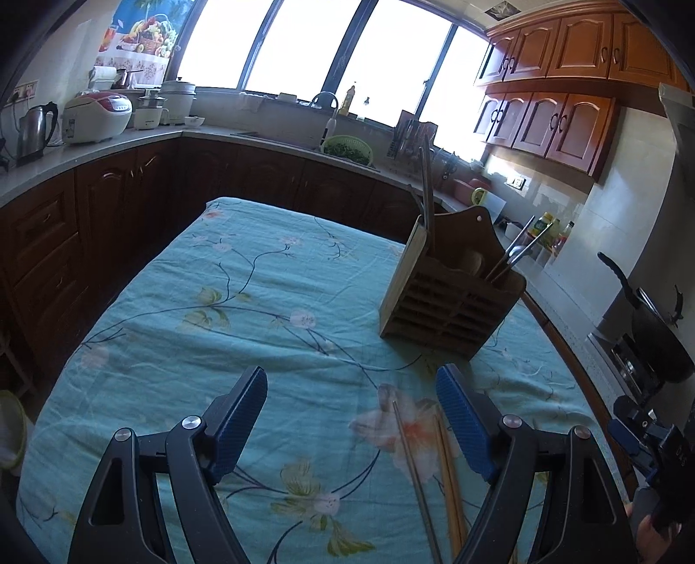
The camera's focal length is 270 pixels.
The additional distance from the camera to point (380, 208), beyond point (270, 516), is 1318 mm.
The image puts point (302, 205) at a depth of 1405 mm.
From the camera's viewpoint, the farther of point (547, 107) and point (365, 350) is point (547, 107).
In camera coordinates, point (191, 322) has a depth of 257 mm.
